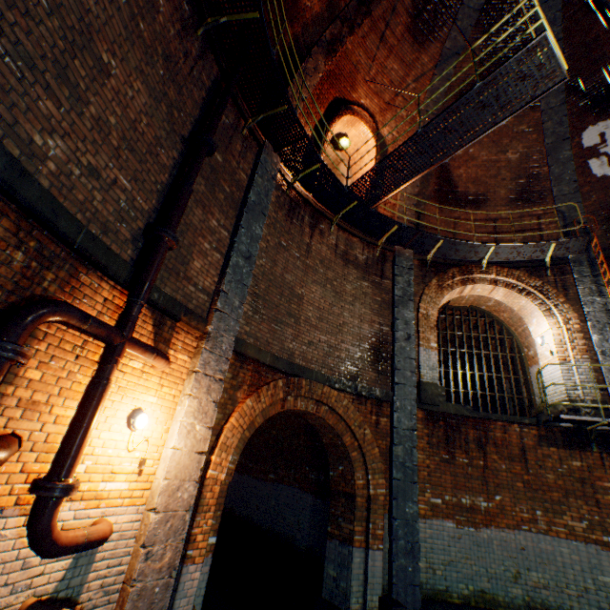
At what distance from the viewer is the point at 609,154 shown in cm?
981

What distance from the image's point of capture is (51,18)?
9.34 feet

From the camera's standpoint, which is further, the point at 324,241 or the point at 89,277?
the point at 324,241

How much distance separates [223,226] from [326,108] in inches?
249

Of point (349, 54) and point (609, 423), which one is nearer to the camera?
point (609, 423)

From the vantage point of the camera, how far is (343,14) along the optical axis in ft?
29.0

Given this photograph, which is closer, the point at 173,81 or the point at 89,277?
the point at 89,277

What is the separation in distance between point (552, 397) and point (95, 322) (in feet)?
36.5

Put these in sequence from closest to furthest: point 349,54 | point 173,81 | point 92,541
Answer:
point 92,541, point 173,81, point 349,54

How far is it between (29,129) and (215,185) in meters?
3.35

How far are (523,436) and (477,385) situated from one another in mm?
3307

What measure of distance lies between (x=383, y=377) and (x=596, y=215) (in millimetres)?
8776

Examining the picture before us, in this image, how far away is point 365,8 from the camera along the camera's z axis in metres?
9.12

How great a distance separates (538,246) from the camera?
31.0 ft

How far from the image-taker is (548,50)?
5.26 m

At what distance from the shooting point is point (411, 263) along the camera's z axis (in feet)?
33.4

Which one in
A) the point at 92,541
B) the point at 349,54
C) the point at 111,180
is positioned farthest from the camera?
the point at 349,54

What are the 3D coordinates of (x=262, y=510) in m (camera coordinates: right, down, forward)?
(-1.46, 7.08, 10.52)

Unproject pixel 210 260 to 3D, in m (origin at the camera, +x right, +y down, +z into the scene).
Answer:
(-1.77, -0.83, 5.68)

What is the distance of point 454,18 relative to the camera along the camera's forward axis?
1012 centimetres

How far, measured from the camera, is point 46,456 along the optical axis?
313cm

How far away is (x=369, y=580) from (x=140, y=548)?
195 inches

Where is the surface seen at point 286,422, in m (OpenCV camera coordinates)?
(-0.62, 3.94, 10.21)
